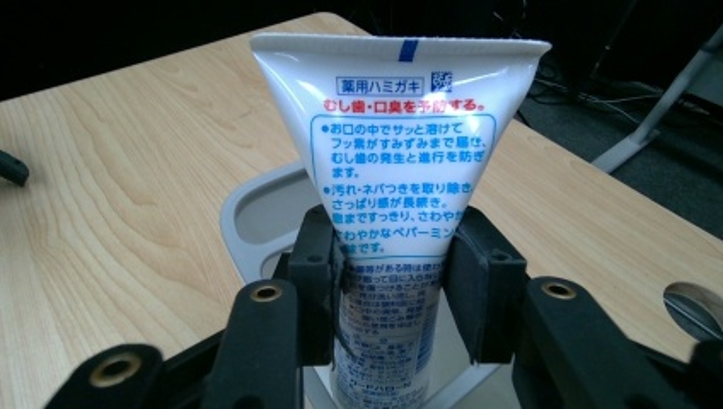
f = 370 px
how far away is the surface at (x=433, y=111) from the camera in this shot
8 cm from the camera.

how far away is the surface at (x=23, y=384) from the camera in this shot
21 cm from the camera.

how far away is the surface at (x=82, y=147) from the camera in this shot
33 cm from the camera.

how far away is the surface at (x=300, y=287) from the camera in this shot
7 cm from the camera.

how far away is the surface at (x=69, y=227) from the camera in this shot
28 cm from the camera.

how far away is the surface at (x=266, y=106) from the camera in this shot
39 cm from the camera.

